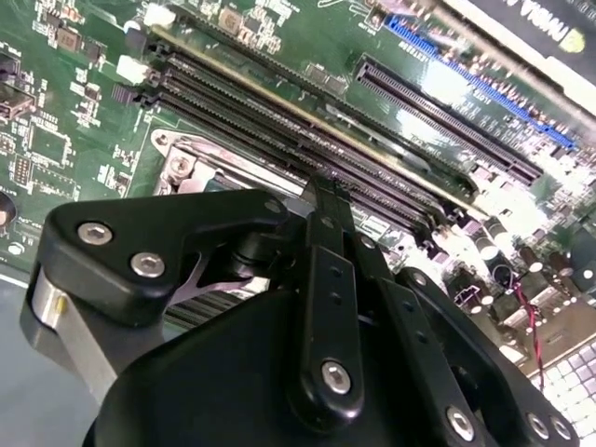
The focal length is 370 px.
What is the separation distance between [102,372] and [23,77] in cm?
14.3

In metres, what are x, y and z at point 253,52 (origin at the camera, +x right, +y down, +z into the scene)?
(-0.016, -0.063, 0.138)

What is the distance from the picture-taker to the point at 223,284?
10.7cm

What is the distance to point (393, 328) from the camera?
8.4 centimetres

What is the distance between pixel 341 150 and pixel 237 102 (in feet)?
0.16

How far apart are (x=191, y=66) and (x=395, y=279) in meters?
0.11

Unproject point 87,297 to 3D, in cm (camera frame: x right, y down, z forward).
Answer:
(-4.0, 1.4, 6.9)

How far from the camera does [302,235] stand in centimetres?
11.3

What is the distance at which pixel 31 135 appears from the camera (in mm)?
164

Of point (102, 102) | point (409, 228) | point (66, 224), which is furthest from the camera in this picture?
point (409, 228)

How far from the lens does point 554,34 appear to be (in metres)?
0.07

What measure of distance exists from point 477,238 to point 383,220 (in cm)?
5.0

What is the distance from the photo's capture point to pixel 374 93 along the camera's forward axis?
146 millimetres

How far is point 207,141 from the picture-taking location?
16.0cm

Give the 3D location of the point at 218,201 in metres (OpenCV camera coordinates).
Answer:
(-0.021, -0.005, 0.101)

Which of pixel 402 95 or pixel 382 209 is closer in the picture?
pixel 402 95

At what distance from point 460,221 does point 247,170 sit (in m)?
0.10

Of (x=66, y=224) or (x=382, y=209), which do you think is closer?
(x=66, y=224)

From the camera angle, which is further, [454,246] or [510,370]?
[454,246]

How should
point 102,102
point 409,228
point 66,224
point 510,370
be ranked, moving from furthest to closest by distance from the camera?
point 409,228
point 102,102
point 510,370
point 66,224

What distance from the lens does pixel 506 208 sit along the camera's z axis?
0.567 feet

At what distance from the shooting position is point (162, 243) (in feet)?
0.26
